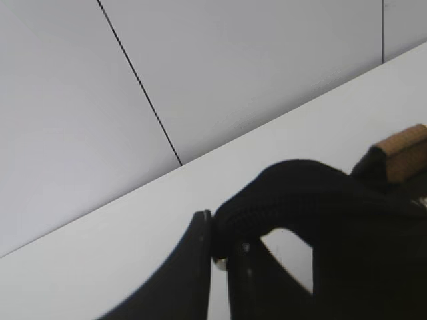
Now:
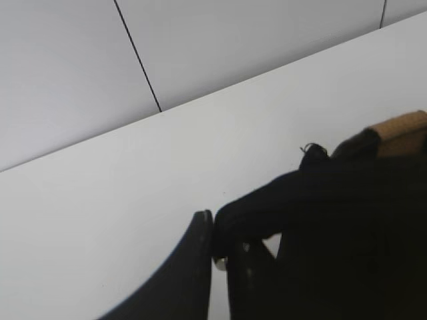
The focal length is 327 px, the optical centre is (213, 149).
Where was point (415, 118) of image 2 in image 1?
[415, 131]
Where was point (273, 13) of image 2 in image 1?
[276, 62]
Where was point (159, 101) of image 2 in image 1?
[179, 154]
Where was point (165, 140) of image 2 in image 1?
[187, 190]
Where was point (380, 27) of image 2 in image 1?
[382, 62]
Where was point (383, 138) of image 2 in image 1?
[387, 153]
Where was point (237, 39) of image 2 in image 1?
[246, 89]
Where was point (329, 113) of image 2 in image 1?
[344, 146]
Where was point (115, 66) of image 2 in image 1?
[136, 126]
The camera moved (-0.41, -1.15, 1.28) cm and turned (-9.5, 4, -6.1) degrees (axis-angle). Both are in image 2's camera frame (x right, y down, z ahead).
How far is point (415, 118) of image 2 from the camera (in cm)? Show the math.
In image 1: (415, 131)
Lens distortion: small
Corrected for the turn = (415, 131) rotated by (9.5, -4, 6.1) degrees = (391, 98)
Shift in x = 391 - 415 = -24 px
Pixels from centre = 391 - 213 = 178 px
Depth = (focal length · move right - pixels from centre · move ahead) / shift = (327 · (-0.41) - 178 · 1.28) / (-24) = (-134.07 - 227.84) / (-24) = -361.91 / (-24) = 15.1 cm
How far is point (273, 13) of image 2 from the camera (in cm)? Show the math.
In image 1: (276, 62)
Lens distortion: small
Corrected for the turn = (276, 62) rotated by (9.5, -4, 6.1) degrees = (268, 9)
Shift in x = 268 - 273 = -5 px, too small to triangulate
Estimated depth ≈ 47.1 cm
